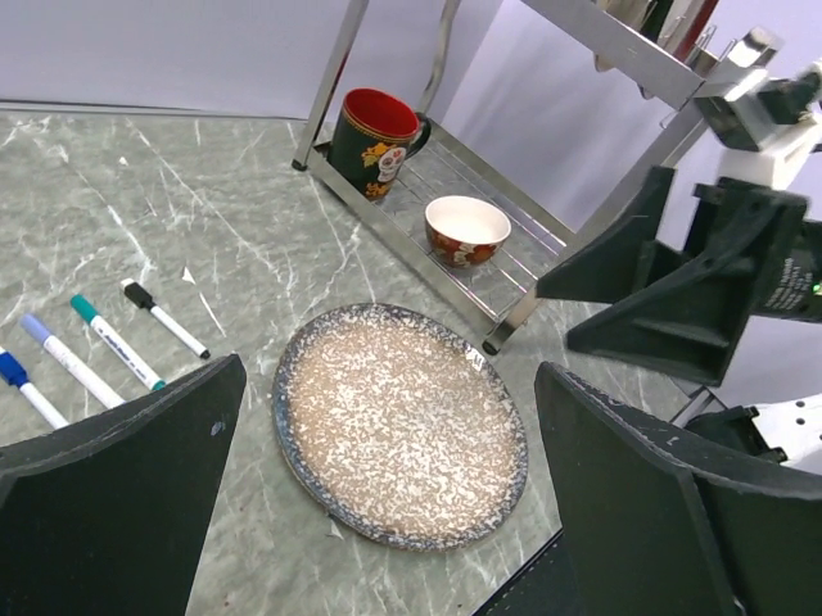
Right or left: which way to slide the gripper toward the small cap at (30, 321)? The answer is left.
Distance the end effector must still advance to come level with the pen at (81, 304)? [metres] Approximately 0.203m.
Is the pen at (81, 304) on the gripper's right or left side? Left!
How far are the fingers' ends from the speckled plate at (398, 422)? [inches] My estimate: 14.4in.
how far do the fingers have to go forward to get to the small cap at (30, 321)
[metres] 0.174m in the pointing direction.
